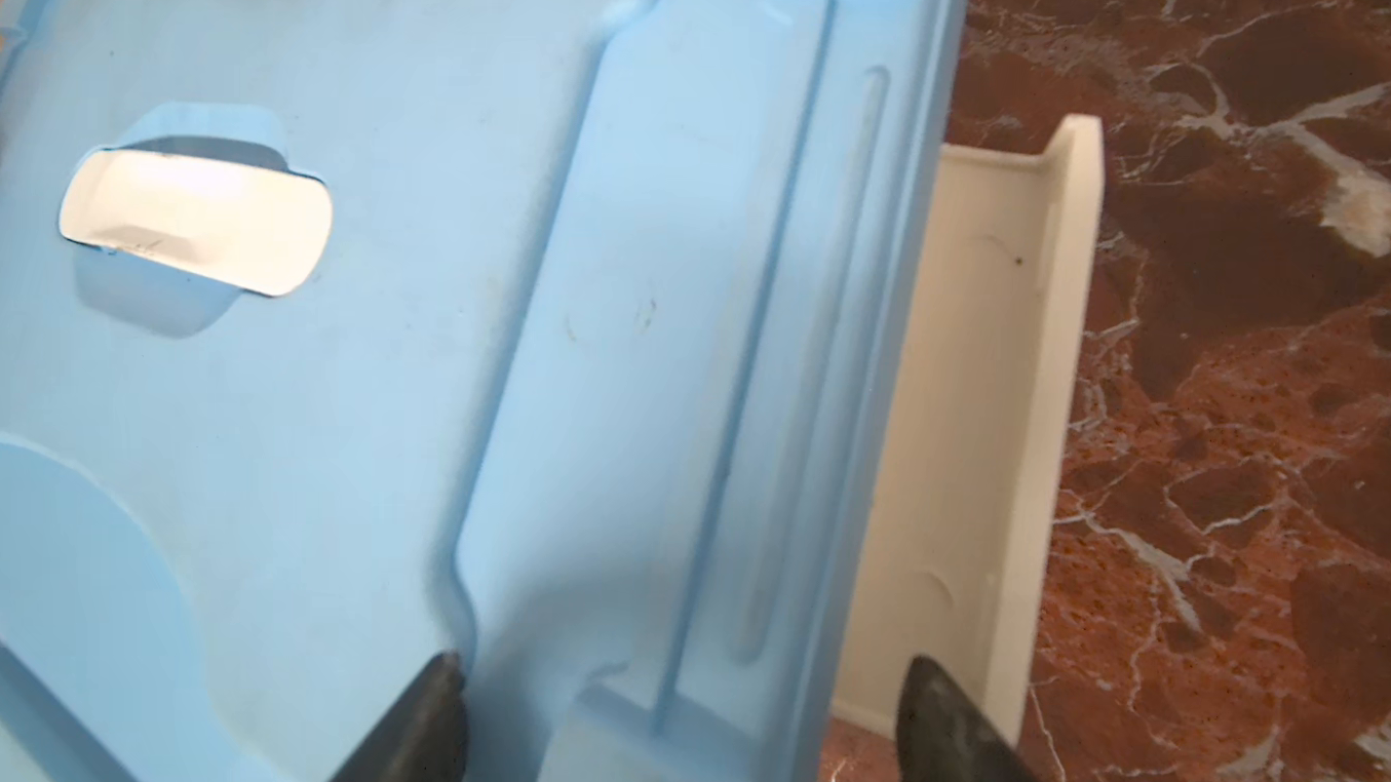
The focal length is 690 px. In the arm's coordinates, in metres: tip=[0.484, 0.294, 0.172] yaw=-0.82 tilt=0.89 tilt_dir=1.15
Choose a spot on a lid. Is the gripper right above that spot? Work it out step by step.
Lid: pixel (354, 310)
Spot straight below the gripper: (666, 687)
Offset right in the image ~ -0.060 m
Offset up in the image ~ 0.057 m
Image right, in the arm's axes = (cos(yaw), sin(yaw)) = (cos(-0.82), sin(-0.82)) = (0.682, -0.731)
Image up, in the arm's axes = (-sin(yaw), cos(yaw)) = (0.731, 0.682)
Move = offset right * image right + offset up * image up = -0.060 * (0.682, -0.731) + 0.057 * (0.731, 0.682) = (0.001, 0.083) m
Goal = tip + move = (0.484, 0.294) + (0.001, 0.083) = (0.485, 0.377) m
Length of the move = sqrt(0.001**2 + 0.083**2) = 0.083 m
Lined up (within 0.02 m)? 0.083 >= 0.02, so no
